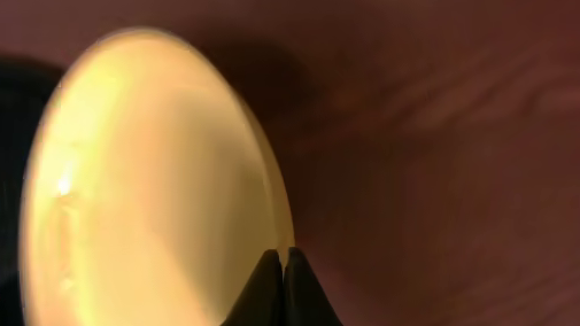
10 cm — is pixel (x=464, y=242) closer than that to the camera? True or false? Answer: false
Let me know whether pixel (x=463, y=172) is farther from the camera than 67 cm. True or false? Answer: false
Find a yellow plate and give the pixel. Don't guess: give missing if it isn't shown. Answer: (x=156, y=199)
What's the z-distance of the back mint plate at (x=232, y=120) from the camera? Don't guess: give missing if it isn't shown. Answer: missing
